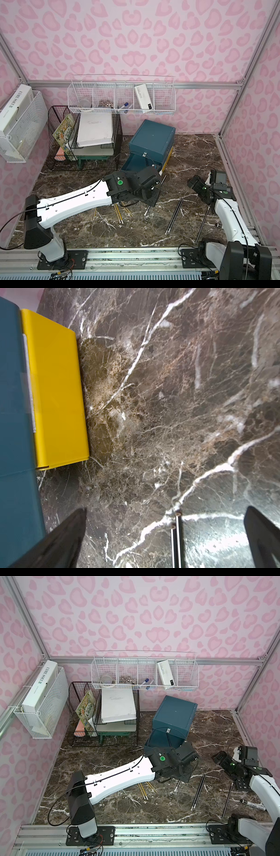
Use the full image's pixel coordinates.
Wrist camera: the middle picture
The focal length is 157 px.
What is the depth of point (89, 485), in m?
0.278
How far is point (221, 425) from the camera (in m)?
0.156
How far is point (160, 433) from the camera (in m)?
0.194
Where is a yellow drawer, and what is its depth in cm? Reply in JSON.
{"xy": [56, 385], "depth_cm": 23.0}
